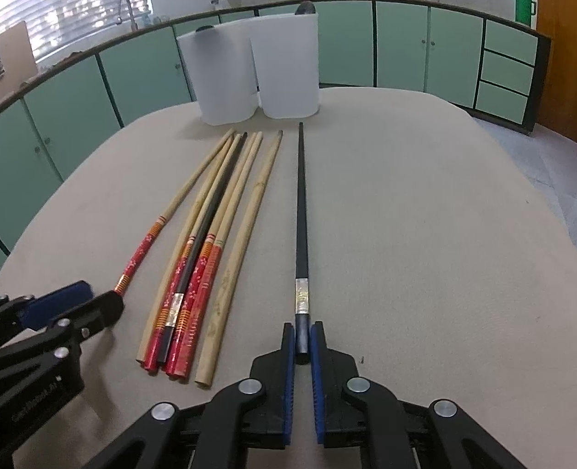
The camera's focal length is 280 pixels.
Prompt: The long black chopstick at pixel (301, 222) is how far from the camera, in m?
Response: 0.172 m

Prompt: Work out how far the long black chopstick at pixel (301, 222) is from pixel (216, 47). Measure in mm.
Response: 216 mm

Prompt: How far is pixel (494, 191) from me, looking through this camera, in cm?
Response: 18.0 cm

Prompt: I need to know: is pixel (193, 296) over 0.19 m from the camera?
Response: No

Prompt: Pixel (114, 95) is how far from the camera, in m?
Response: 1.122 m

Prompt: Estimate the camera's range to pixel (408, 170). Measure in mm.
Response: 207 mm

